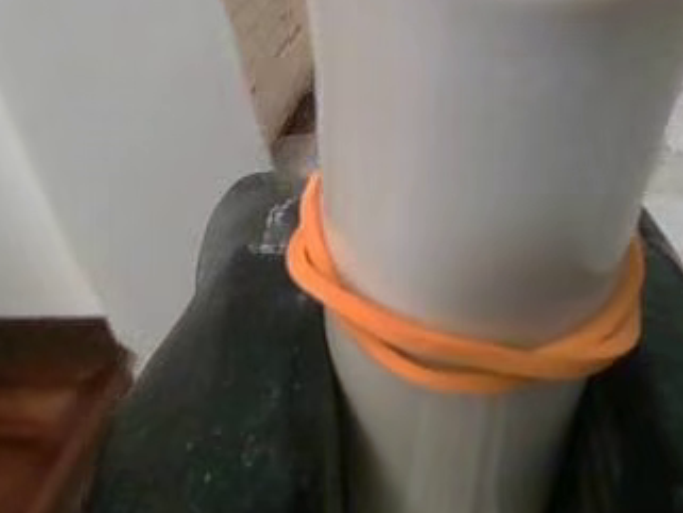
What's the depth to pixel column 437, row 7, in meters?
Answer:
Around 0.053 m.
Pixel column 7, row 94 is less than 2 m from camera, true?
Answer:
Yes.
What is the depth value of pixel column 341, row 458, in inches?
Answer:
Around 2.6 in.
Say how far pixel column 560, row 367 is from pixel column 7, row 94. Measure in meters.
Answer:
Around 0.909 m.
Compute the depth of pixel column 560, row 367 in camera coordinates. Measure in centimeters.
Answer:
Around 5.8 cm.
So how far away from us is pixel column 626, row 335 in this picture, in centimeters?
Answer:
Around 6.1 cm.
